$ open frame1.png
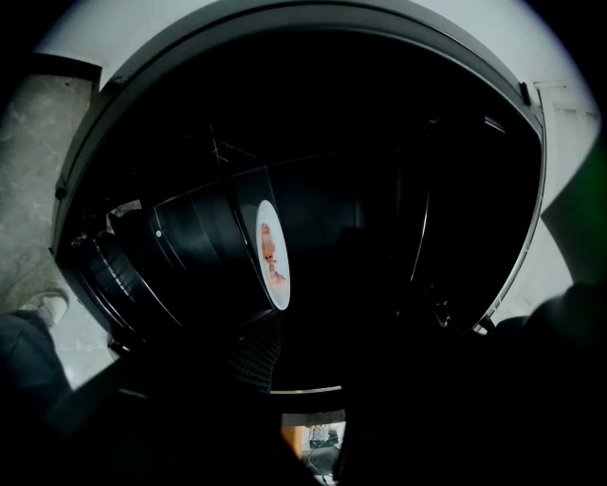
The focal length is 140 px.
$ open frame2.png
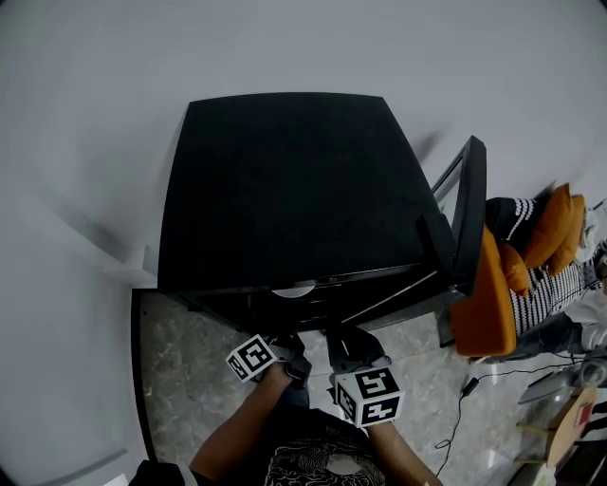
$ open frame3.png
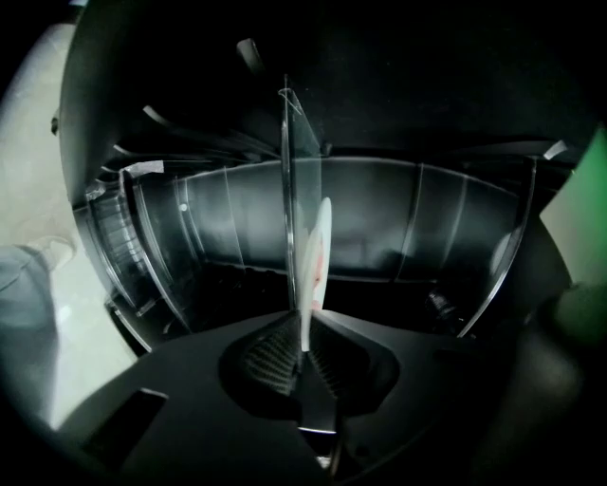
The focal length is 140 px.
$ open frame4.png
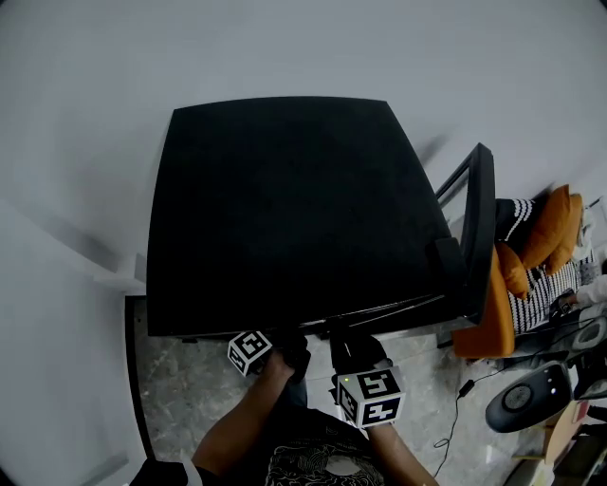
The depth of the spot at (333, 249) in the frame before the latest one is 34 cm.
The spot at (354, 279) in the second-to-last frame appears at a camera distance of 35 cm.
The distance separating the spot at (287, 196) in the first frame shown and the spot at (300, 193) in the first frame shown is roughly 3 cm.
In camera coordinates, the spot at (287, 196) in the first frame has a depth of 34 cm.
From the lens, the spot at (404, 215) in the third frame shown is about 27 cm away.
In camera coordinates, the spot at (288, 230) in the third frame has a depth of 10 cm.
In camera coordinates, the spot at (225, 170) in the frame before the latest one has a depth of 30 cm.
